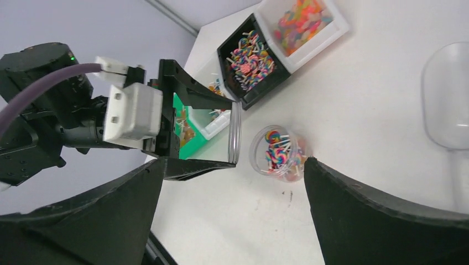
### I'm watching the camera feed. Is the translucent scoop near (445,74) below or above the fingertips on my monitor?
above

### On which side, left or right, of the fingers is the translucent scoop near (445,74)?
right

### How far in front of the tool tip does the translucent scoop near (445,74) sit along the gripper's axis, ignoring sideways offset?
about 136 millimetres

